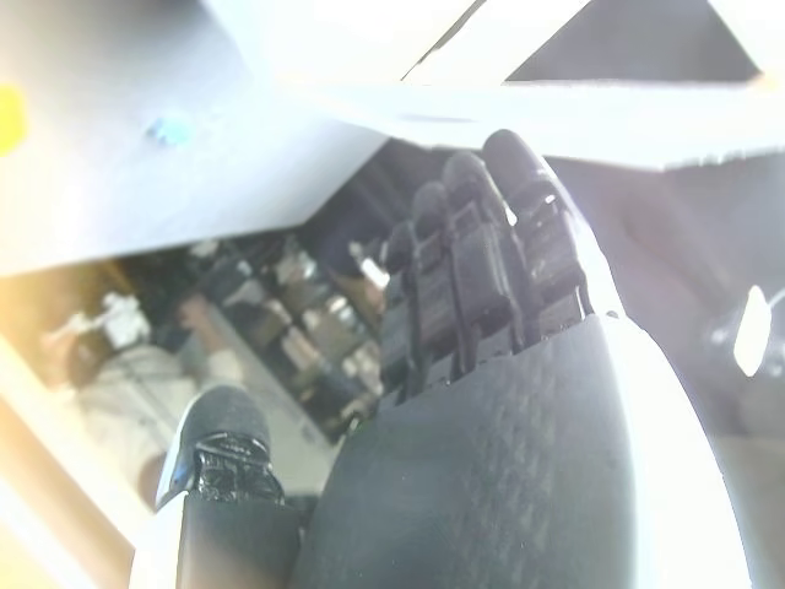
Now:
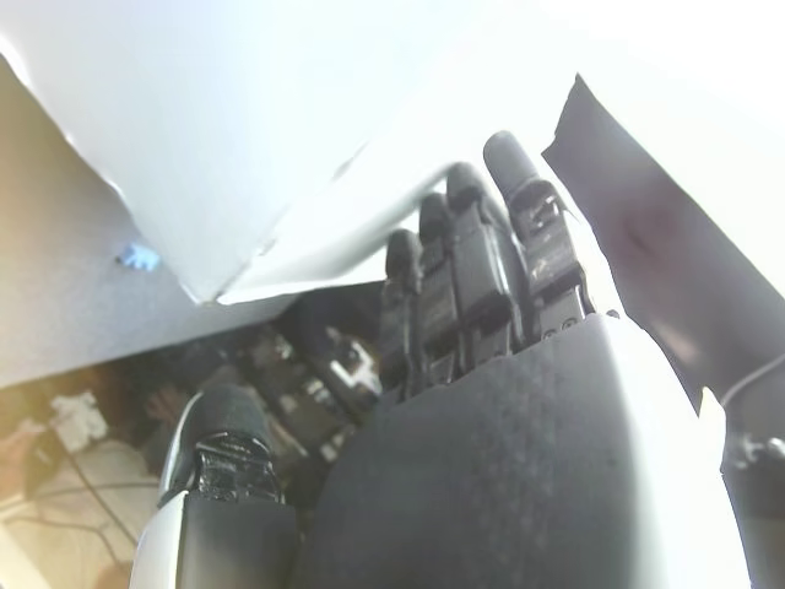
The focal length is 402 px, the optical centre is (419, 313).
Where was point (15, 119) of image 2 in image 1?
out of view
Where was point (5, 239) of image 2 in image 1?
[37, 93]
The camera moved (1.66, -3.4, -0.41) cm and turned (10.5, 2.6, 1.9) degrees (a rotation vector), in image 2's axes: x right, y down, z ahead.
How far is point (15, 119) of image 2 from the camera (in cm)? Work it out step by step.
Match in image 1: out of view, so can't triangulate
Depth ≈ 19.4 cm
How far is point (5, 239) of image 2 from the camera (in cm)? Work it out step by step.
Match in image 1: (37, 93)
Lens distortion: too large to triangulate
Depth ≈ 24.5 cm
